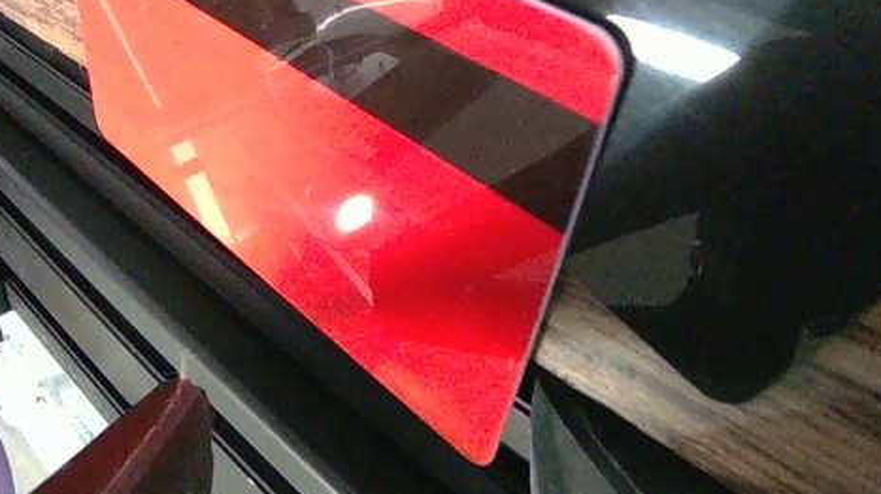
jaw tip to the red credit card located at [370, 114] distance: 4.4 cm.
